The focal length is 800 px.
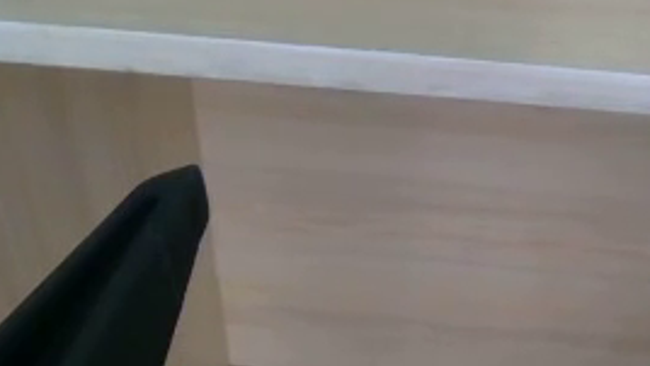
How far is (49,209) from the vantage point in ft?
1.978

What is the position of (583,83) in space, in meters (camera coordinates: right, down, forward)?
(0.109, -0.042, 0.327)

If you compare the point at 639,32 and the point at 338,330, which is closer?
the point at 639,32

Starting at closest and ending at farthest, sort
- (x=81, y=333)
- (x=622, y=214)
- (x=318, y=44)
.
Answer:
(x=81, y=333) < (x=318, y=44) < (x=622, y=214)

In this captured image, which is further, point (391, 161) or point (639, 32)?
point (391, 161)

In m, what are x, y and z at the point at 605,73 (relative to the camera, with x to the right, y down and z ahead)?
(0.118, -0.046, 0.324)

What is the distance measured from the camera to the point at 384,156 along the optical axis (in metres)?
0.880

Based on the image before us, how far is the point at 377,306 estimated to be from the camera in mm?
1019

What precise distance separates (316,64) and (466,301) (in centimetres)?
69.5

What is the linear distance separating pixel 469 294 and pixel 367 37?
0.683m

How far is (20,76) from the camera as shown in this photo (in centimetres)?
56.5

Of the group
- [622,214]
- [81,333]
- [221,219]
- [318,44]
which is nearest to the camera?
[81,333]

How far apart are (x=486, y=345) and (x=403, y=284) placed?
0.493ft

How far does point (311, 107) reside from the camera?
0.859 m

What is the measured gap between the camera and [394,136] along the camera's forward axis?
0.863 meters

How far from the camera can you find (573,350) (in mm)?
1005

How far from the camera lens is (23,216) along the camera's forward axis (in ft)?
1.885

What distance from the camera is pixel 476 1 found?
380 millimetres

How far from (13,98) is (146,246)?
479mm

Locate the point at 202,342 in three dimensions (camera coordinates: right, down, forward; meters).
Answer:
(-0.146, 0.196, 0.985)

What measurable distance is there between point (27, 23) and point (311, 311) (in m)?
0.726

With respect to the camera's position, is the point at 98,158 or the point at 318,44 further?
the point at 98,158

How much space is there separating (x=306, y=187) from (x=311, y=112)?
0.331 feet
